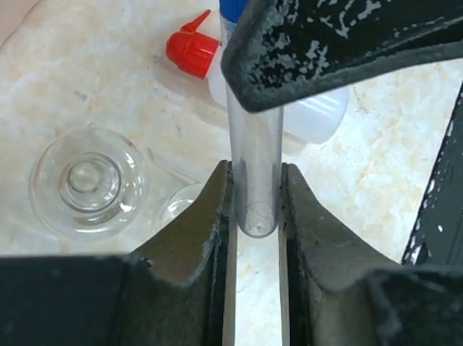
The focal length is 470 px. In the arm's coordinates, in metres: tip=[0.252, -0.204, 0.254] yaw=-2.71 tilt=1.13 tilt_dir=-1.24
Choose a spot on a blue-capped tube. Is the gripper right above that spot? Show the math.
Blue-capped tube: pixel (253, 139)
Where the gripper would land: (196, 213)
Error right in the picture ≈ -0.010 m, ignoring height (the point only appears right of the landing spot because of the viewpoint)
Error up in the picture ≈ 0.002 m
Picture right, in the arm's axes = (cos(yaw), sin(yaw)) = (cos(-2.71), sin(-2.71)) = (-0.908, -0.418)
Picture up, in the arm's axes = (-sin(yaw), cos(yaw)) = (0.418, -0.908)
Move = error right * picture right + error up * picture up = -0.010 * (-0.908, -0.418) + 0.002 * (0.418, -0.908) = (0.010, 0.002) m
Goal = tip + move = (0.252, -0.204) + (0.010, 0.002) = (0.262, -0.202) m
Length of the move = sqrt(0.010^2 + 0.002^2) = 0.010 m
Lined up (within 0.02 m)? 0.010 < 0.02, so yes
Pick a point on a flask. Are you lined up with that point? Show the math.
Flask: pixel (87, 182)
Where the gripper would land: (196, 213)
Error right in the picture ≈ -0.081 m
Error up in the picture ≈ 0.020 m
Picture right, in the arm's axes = (cos(yaw), sin(yaw)) = (cos(-2.71), sin(-2.71)) = (-0.908, -0.418)
Picture up, in the arm's axes = (-sin(yaw), cos(yaw)) = (0.418, -0.908)
Move = error right * picture right + error up * picture up = -0.081 * (-0.908, -0.418) + 0.020 * (0.418, -0.908) = (0.082, 0.016) m
Goal = tip + move = (0.252, -0.204) + (0.082, 0.016) = (0.334, -0.188) m
Length of the move = sqrt(0.082^2 + 0.016^2) = 0.084 m
Lined up (within 0.02 m)? 0.084 >= 0.02, so no
